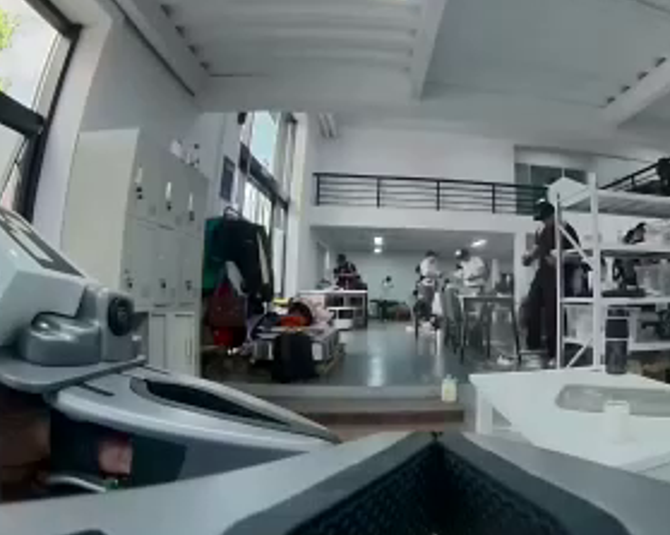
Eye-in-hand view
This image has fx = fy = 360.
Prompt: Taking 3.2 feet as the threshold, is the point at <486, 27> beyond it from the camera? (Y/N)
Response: Y

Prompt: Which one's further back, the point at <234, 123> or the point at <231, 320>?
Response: The point at <234, 123>

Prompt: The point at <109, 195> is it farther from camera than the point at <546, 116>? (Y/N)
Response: N

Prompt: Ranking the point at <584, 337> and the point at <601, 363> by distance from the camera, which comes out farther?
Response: The point at <584, 337>

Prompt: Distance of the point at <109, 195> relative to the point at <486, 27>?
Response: 8.4 feet

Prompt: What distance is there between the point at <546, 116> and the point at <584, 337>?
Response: 6.7 feet

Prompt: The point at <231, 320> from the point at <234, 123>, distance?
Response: 7.5 feet

